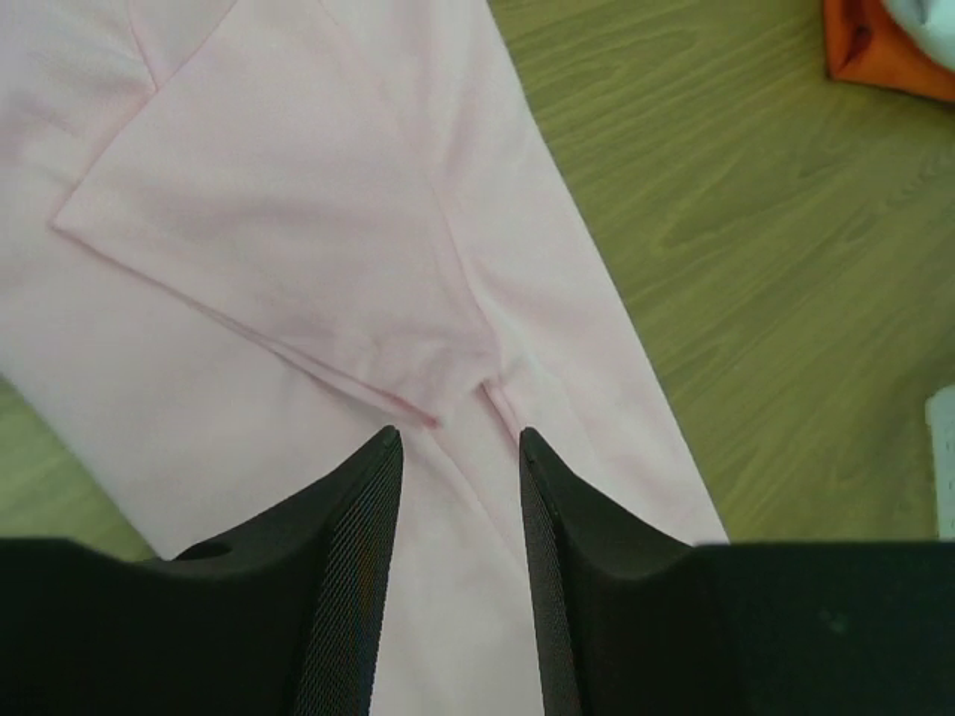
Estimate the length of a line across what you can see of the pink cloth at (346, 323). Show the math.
True span ≈ 23.7 cm
Edges: (74, 447), (579, 218)
Span in pixels = √((579 − 74)² + (447 − 218)²) = 554 px
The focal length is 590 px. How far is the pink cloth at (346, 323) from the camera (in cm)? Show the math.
Depth = focal length × true span ÷ span in pixels = 590 × 23.7 ÷ 554 = 25.2 cm
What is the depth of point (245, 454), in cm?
22.7
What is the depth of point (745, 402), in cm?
35.8
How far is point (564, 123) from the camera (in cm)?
29.2
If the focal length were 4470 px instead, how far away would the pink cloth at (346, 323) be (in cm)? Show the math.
Depth = focal length × true span ÷ span in pixels = 4470 × 23.7 ÷ 554 = 191.2 cm
